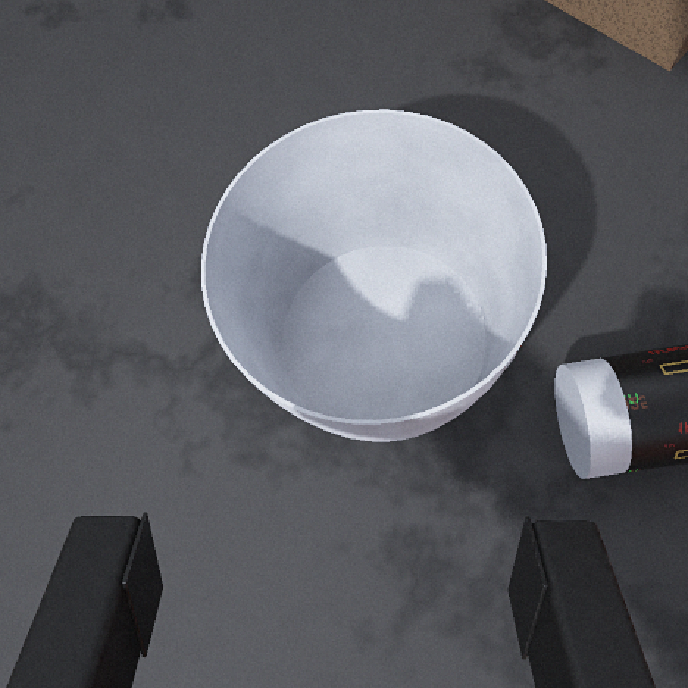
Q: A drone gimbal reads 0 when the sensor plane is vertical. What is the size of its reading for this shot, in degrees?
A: 70
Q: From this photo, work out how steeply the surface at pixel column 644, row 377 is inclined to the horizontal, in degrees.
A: 21
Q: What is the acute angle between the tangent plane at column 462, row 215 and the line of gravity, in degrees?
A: 9
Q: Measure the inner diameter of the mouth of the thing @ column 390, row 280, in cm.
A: 11.4
